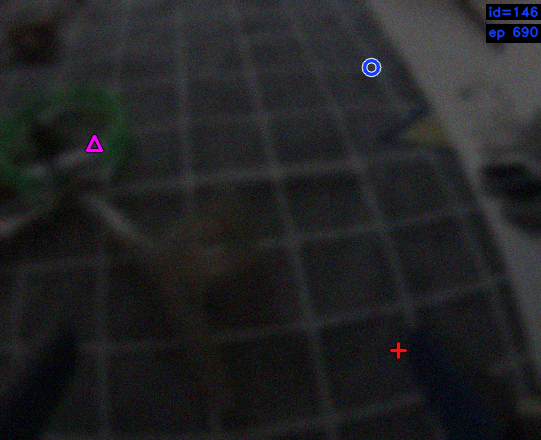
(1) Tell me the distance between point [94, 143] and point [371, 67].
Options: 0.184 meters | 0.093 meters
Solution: 0.184 meters
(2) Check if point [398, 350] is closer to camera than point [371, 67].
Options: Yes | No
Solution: Yes
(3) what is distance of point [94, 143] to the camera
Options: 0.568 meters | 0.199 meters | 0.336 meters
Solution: 0.199 meters
